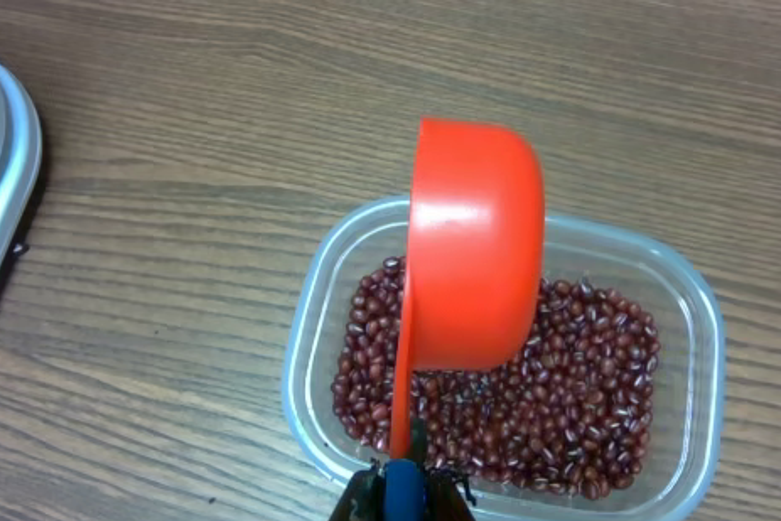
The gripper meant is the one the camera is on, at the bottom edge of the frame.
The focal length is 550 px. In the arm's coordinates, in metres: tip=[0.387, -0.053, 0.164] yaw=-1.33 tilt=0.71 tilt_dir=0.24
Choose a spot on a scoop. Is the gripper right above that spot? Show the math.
Scoop: pixel (474, 263)
Spot straight below the gripper: (421, 474)
Offset right in the picture ≈ 0.010 m
Offset up in the picture ≈ 0.042 m
Picture right, in the arm's axes = (cos(yaw), sin(yaw)) = (cos(-1.33), sin(-1.33)) = (0.238, -0.971)
Picture up, in the arm's axes = (-sin(yaw), cos(yaw)) = (0.971, 0.238)
Move = offset right × picture right + offset up × picture up = 0.010 × (0.238, -0.971) + 0.042 × (0.971, 0.238) = (0.043, 0.000) m
Goal = tip + move = (0.387, -0.053) + (0.043, 0.000) = (0.430, -0.053) m
Length of the move = √(0.043² + 0.000²) = 0.043 m
Lined up (within 0.02 m)? 0.043 ≥ 0.02, so no
